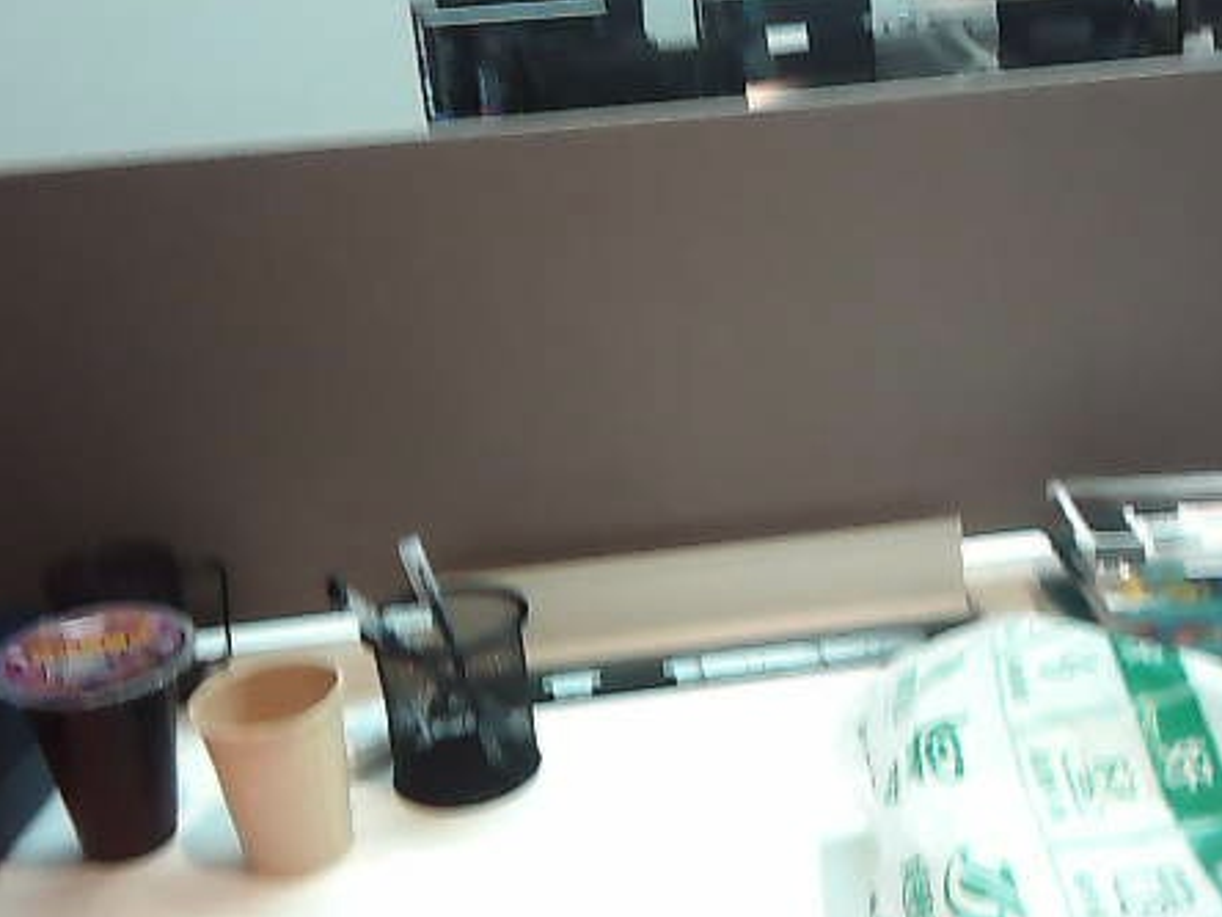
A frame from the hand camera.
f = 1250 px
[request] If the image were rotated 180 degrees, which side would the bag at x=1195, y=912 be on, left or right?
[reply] left
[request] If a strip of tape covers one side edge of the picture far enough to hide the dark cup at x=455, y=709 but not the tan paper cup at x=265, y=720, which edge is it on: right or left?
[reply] right
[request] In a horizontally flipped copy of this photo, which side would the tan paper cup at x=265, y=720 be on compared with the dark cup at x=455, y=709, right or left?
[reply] right
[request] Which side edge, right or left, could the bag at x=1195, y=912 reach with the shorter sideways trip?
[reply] right
